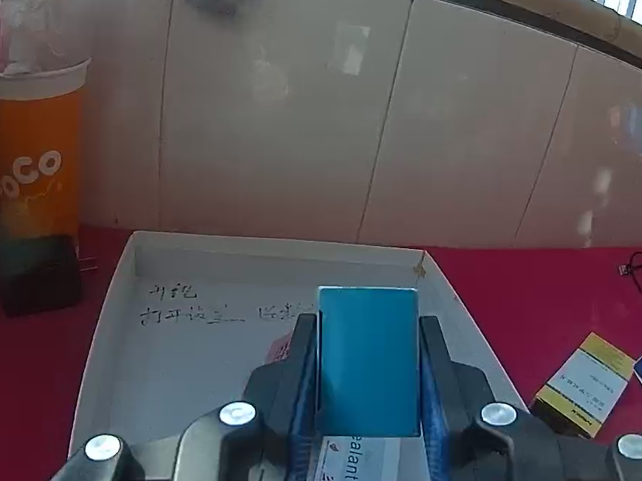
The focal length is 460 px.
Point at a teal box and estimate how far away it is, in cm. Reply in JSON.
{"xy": [370, 366], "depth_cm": 10.2}
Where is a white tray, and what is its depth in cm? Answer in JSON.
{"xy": [152, 376], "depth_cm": 25.5}
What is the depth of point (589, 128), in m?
0.486
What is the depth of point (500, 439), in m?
0.073
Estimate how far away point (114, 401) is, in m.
0.227
